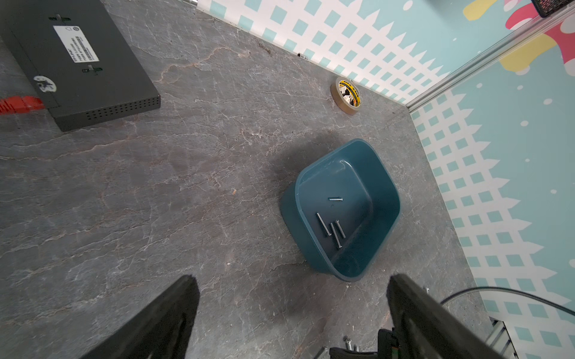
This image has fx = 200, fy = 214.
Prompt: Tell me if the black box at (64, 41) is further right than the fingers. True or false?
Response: False

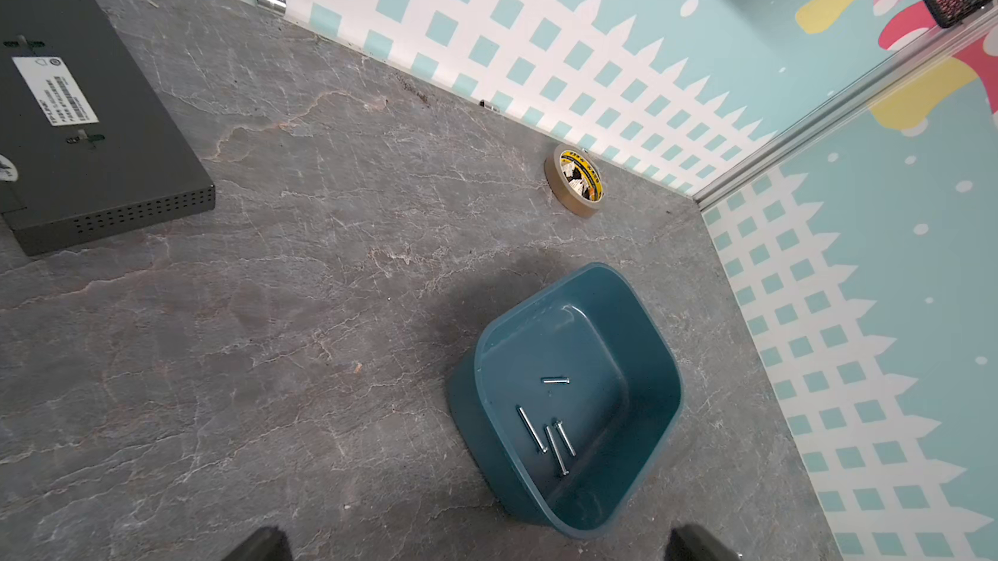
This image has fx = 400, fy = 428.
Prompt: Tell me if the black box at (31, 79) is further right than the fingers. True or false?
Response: False

